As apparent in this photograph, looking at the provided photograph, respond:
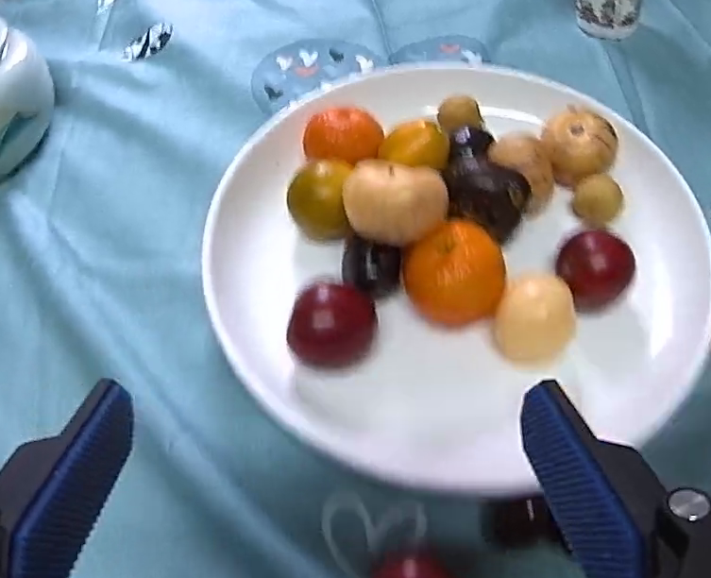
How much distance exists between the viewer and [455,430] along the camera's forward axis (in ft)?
0.788

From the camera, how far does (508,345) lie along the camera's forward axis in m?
0.245

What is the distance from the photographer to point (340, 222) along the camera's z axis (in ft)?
0.912

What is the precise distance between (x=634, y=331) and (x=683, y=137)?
0.533 feet

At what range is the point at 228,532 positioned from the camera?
0.221 m

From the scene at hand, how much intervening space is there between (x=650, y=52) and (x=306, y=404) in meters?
0.365

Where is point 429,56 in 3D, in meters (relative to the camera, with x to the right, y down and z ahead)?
(0.054, -0.163, 0.385)

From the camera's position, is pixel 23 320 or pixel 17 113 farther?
pixel 17 113

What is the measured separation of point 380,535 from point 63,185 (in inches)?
10.91

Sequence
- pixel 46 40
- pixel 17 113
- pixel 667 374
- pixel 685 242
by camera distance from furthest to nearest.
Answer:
1. pixel 46 40
2. pixel 17 113
3. pixel 685 242
4. pixel 667 374

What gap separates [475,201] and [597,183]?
0.075m

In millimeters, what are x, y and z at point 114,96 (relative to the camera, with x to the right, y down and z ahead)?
(-170, -134, 369)

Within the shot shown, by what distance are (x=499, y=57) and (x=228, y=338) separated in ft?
0.920

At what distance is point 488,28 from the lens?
0.396 m

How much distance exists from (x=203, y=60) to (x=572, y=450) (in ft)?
1.238

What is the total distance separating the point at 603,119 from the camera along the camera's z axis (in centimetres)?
29.7

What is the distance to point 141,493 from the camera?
233mm

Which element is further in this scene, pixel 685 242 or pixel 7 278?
pixel 7 278

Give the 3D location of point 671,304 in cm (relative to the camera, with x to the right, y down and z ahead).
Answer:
(15.6, 1.1, 25.7)

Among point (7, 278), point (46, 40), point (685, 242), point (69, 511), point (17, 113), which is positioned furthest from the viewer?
point (46, 40)

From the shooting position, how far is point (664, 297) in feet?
0.862

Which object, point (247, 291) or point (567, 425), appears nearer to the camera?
point (567, 425)

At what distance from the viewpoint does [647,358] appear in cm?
24.7
